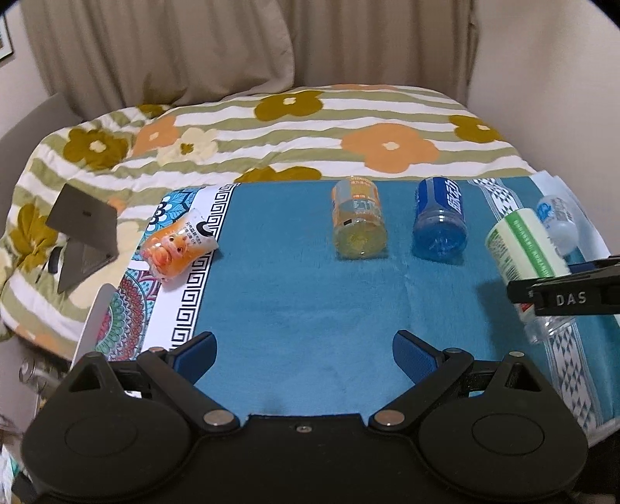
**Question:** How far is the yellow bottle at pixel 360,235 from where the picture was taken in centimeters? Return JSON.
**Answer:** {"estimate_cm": 29.8}

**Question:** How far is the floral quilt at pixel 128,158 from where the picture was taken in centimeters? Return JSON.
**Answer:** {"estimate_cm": 98.1}

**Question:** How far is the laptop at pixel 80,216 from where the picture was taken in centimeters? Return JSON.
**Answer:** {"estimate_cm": 59.3}

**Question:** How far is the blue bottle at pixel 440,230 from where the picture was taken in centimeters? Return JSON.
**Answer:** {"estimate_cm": 28.0}

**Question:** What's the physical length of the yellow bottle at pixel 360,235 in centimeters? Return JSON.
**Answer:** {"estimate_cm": 9.5}

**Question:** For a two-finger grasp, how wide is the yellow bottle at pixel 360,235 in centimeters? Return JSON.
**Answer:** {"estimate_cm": 5.3}

